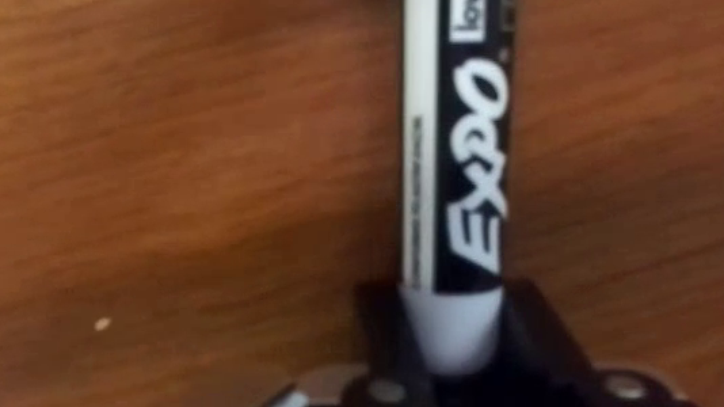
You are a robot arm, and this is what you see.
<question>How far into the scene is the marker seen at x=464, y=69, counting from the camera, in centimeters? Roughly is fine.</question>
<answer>15 centimeters</answer>
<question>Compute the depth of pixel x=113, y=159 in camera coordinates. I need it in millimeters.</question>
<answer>170 millimeters</answer>
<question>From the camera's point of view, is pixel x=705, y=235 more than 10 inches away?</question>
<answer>No</answer>
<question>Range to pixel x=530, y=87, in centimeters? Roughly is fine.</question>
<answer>17 centimeters</answer>
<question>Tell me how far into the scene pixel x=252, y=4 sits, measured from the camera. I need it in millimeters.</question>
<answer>166 millimeters</answer>
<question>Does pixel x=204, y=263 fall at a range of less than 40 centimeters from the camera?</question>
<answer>Yes</answer>
